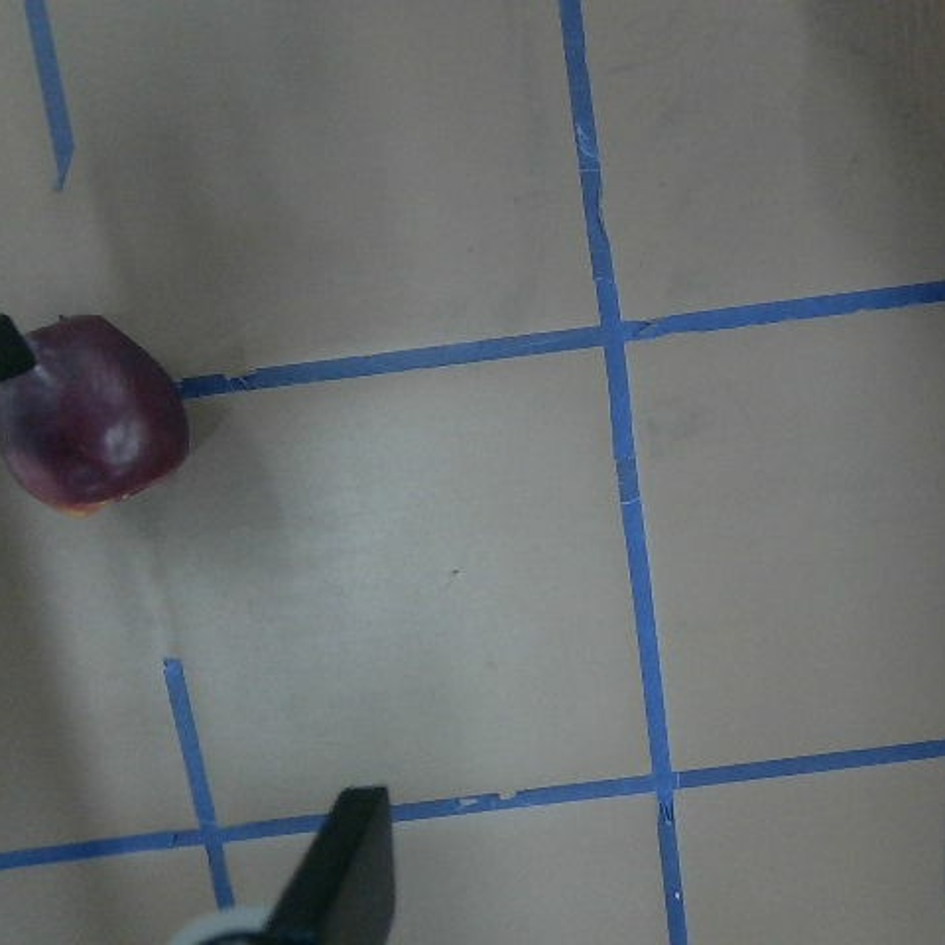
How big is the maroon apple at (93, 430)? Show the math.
Physical size ≈ 7.8 cm
Edge pixels: (42, 328), (125, 494)
Apparent size = √((125 - 42)² + (494 - 328)²) = 186 px
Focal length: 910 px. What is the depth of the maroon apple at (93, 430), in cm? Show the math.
Depth = focal length × physical size / apparent size = 910 × 7.8 / 186 = 38.2 cm
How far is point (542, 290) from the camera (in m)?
0.434
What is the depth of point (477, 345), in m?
0.439
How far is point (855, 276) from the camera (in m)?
0.435
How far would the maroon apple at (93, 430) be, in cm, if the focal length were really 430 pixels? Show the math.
Depth = focal length × physical size / apparent size = 430 × 7.8 / 186 = 18.0 cm
